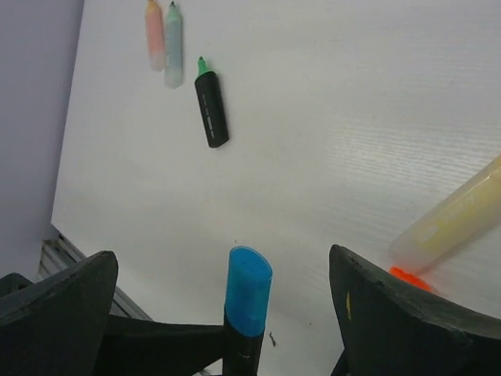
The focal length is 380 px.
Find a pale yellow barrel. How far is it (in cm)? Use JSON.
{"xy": [483, 200], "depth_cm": 19.3}
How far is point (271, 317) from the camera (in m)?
0.312
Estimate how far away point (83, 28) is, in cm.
65.7
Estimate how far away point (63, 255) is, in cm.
66.6
